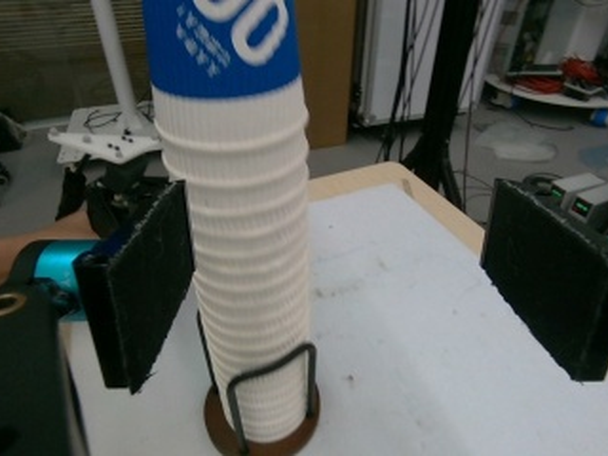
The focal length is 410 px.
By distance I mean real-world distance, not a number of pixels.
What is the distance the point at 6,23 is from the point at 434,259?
2476 mm

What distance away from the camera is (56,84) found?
90.11 inches

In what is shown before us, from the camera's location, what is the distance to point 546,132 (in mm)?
2396

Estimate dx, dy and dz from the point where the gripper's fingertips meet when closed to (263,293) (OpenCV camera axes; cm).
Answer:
(-3.3, 3.0, 13.1)

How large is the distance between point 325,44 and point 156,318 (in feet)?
6.538

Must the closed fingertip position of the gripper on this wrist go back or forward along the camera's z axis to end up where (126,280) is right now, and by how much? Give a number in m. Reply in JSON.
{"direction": "back", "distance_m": 0.037}

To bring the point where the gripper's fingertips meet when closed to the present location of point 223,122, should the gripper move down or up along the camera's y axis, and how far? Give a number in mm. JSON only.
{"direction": "up", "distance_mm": 54}

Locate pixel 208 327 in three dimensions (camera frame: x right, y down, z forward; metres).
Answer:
(-0.065, 0.068, 0.279)

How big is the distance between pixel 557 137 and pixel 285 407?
2573 millimetres

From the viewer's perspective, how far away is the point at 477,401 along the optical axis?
0.391m

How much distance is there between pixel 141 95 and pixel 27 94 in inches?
23.47

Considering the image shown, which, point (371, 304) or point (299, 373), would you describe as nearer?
point (299, 373)

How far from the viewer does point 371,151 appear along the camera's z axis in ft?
7.136

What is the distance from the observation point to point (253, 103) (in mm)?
177

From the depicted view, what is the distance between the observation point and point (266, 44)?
6.67 inches

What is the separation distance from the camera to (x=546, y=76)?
8.401ft

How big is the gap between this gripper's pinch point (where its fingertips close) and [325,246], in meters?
0.463

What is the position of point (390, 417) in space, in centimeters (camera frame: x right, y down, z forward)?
(8.0, 17.5, 38.0)

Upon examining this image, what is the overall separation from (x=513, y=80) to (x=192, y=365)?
9.458 ft

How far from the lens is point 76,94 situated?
92.97 inches

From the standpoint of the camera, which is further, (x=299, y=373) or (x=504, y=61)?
(x=504, y=61)

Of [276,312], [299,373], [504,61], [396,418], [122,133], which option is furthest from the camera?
[504,61]

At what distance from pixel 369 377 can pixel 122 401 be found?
0.241 metres

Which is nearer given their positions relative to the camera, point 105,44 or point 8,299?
point 8,299

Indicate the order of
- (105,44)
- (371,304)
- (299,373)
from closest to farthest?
(299,373) → (371,304) → (105,44)

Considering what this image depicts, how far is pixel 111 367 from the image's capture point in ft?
0.249

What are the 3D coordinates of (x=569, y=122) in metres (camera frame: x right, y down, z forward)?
(1.629, -0.648, 2.510)
